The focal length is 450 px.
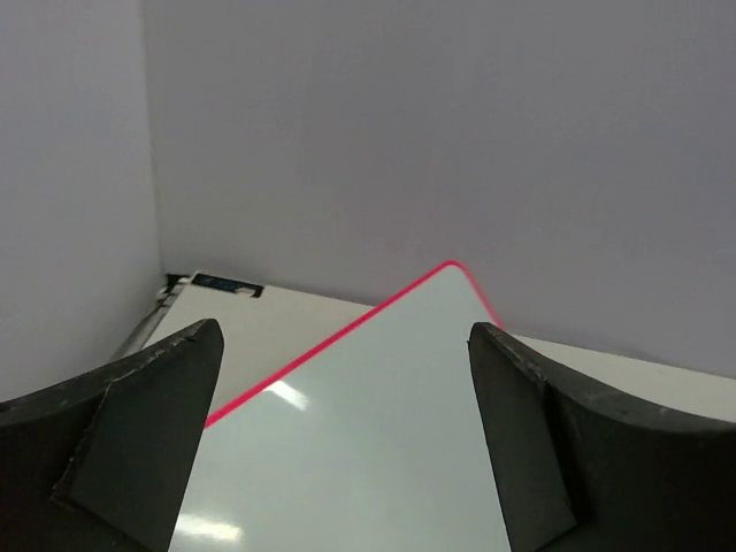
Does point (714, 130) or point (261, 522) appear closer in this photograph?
point (261, 522)

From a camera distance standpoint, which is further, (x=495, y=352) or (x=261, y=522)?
(x=261, y=522)

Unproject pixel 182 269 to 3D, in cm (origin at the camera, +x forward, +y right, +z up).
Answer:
(74.8, -29.4, 1.8)

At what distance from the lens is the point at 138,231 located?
24.93 inches

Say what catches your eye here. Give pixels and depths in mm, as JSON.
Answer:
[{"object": "board", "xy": [368, 449], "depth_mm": 361}]

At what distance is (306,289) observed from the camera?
747mm

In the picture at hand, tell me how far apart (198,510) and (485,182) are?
0.516 meters

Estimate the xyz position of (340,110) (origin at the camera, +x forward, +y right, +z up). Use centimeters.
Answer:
(58.0, -2.4, 21.8)

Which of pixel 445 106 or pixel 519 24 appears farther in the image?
pixel 445 106

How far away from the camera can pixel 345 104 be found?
574mm

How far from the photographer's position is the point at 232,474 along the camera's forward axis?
0.951ft

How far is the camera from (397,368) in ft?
1.313

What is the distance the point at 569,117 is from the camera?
1.830ft

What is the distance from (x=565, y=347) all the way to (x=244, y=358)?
51.6 centimetres

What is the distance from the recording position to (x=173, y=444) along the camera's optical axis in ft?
0.374

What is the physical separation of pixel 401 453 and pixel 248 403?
0.470ft

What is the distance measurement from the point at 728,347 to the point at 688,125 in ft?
1.327

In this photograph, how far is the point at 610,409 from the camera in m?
0.075
